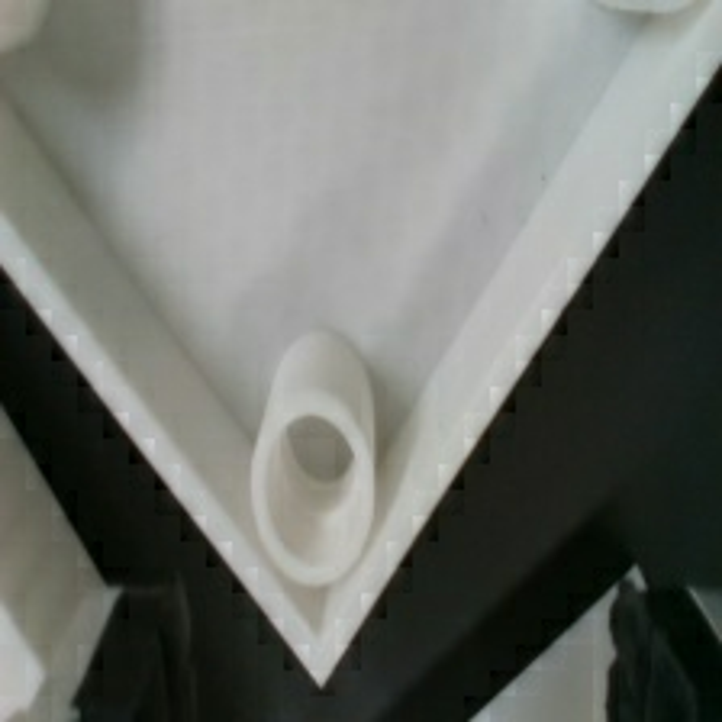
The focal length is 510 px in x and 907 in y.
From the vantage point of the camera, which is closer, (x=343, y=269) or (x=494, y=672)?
(x=343, y=269)

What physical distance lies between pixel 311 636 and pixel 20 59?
0.371 feet

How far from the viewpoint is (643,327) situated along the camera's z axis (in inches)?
5.73

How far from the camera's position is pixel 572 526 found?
0.520 ft

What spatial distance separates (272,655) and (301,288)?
7.5 cm

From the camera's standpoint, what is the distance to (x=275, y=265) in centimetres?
14.2

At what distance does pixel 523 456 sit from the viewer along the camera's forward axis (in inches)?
6.06

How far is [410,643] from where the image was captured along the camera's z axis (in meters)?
0.17

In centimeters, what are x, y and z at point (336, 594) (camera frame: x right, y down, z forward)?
(-0.8, 3.6, 13.5)

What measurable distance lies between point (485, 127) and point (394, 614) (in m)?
0.09

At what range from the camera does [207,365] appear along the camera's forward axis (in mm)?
148

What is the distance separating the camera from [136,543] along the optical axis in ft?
0.54

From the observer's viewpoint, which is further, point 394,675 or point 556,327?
point 394,675

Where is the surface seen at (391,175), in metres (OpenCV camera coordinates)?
(0.007, -0.027, 0.137)

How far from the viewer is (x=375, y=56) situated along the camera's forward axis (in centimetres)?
13.1

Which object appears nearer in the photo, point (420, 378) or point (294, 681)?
point (420, 378)

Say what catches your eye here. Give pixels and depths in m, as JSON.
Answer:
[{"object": "white panel", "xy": [291, 227], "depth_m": 0.140}]

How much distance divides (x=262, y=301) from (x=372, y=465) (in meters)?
0.04
